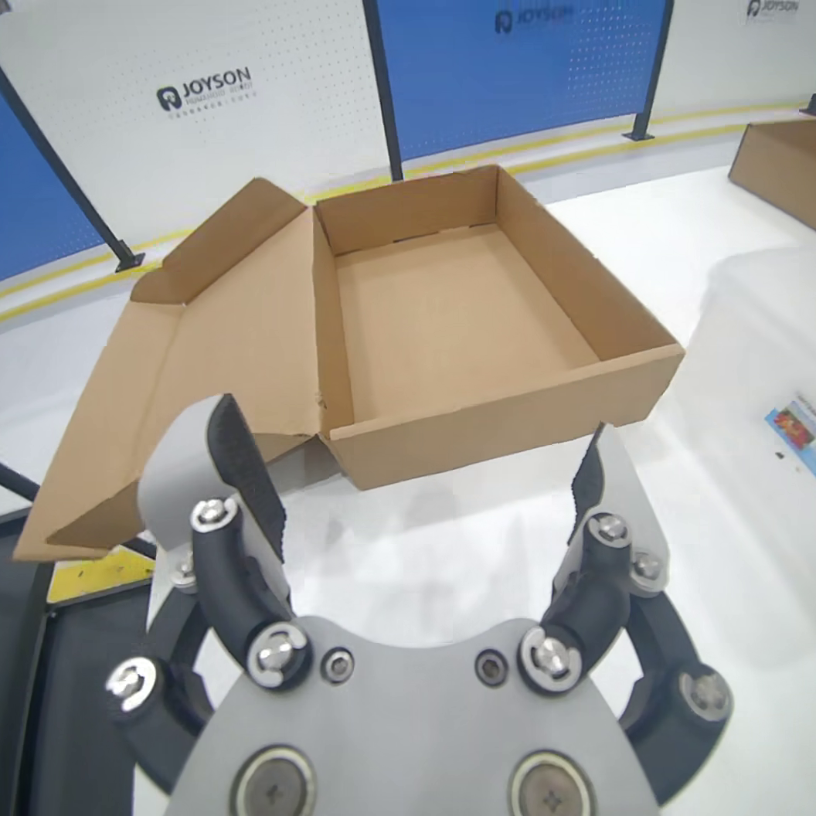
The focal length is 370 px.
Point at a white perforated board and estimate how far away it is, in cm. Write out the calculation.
Location: (298, 117)
Edge pixels: (42, 128), (372, 71)
Span in the image = √((372 - 42)² + (128 - 71)²) = 335 px
Actual span ≈ 126.9 cm
Distance from the camera = focal length · actual span / span in the image = 370 · 126.9 / 335 = 140.2 cm
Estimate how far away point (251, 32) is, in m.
1.24
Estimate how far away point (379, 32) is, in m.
1.36
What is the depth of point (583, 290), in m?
0.29
